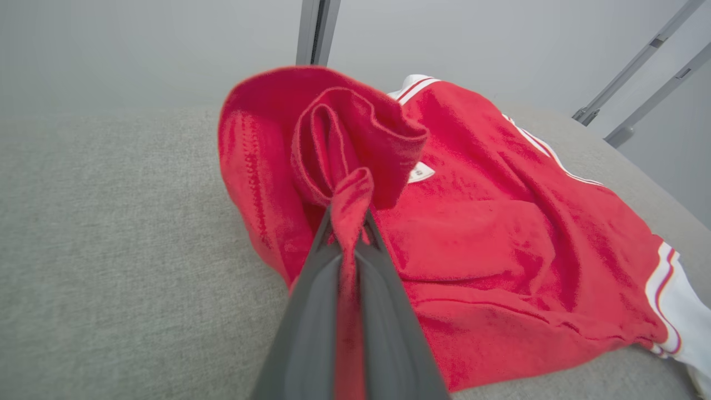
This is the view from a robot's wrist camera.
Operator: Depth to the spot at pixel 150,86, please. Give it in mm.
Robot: Relative to the camera, the spot at pixel 150,86 sits at a depth of 455 mm.
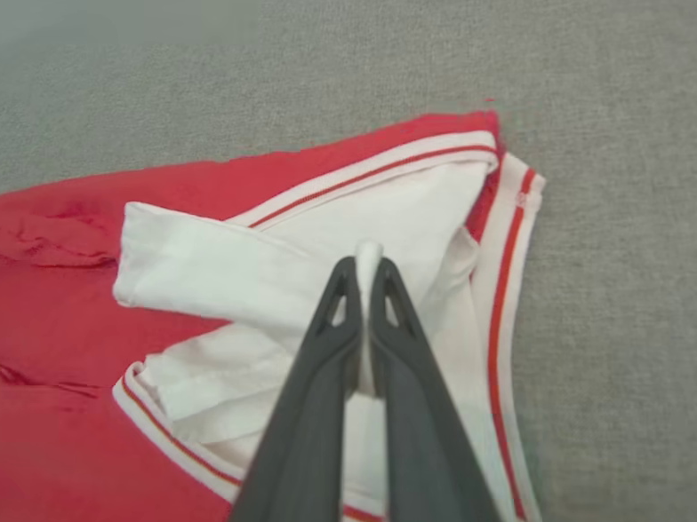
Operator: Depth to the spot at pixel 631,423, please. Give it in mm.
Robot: Relative to the camera, the spot at pixel 631,423 sits at a depth of 129 mm.
